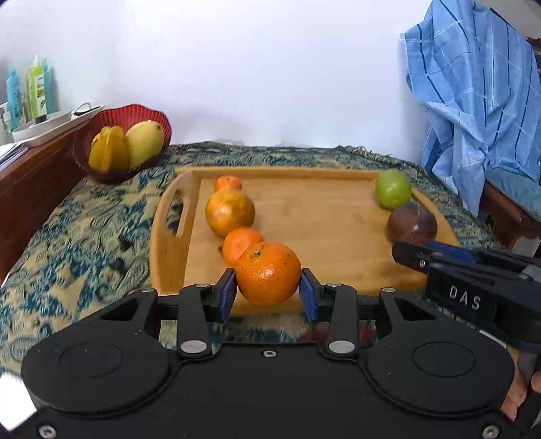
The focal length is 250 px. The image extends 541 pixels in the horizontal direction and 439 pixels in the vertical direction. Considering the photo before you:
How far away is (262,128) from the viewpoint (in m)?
0.67

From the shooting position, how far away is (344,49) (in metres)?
0.56

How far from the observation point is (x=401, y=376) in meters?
0.04

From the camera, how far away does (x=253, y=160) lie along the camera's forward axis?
1.584 ft

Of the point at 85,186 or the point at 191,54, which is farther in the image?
the point at 191,54

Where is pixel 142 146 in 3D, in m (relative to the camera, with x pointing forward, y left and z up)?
(0.398, 0.226, 0.119)

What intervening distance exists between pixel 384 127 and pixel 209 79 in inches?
20.89

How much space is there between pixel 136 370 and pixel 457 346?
3.33 inches

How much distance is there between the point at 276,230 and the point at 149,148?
0.937 feet

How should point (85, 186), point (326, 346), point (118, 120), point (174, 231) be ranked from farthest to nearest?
point (118, 120)
point (85, 186)
point (174, 231)
point (326, 346)

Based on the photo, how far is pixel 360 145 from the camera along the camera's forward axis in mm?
719

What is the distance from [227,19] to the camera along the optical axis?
49.4cm

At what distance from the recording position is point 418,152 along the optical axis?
0.75 meters

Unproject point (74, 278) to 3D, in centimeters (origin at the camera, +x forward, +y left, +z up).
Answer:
(20.9, 21.5, -7.2)

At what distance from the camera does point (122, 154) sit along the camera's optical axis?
1.239ft

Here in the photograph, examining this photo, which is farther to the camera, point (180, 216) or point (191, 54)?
point (191, 54)

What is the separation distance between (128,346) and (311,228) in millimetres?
262

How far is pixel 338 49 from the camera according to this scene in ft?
1.85

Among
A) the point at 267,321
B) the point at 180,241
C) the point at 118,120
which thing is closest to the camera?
the point at 267,321

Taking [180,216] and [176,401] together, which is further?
[180,216]

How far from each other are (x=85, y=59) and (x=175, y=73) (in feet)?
0.99

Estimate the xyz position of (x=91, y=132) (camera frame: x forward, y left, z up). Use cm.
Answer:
(42.5, 38.3, 17.6)

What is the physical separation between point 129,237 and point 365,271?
0.27 meters
